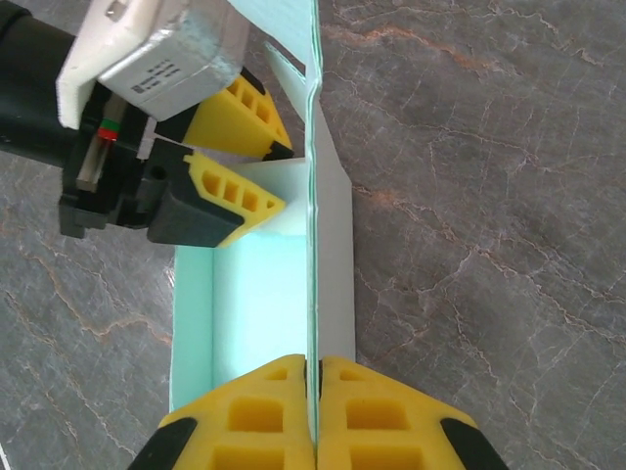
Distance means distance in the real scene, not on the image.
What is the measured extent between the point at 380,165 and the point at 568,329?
0.142 metres

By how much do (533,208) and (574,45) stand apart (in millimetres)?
100

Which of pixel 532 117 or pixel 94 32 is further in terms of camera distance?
pixel 532 117

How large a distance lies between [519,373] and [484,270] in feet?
0.194

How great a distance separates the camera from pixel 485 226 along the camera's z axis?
225 mm

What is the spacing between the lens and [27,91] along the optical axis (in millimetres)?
142

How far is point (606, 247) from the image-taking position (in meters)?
0.207

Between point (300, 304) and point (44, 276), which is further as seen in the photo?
point (44, 276)

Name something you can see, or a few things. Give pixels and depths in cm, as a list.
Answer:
- box (254,304): 23.1 cm

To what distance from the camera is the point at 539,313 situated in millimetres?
212

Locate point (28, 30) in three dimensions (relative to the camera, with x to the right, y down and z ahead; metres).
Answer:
(-0.110, -0.077, 0.145)

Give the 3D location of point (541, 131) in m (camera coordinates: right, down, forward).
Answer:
(0.132, -0.059, 0.222)

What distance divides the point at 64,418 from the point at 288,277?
22.1 centimetres

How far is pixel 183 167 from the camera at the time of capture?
0.161 meters

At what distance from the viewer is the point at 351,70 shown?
0.260 metres

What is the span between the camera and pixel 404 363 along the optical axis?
0.229m

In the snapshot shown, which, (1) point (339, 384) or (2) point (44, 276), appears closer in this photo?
(1) point (339, 384)

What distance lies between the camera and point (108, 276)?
0.295 metres
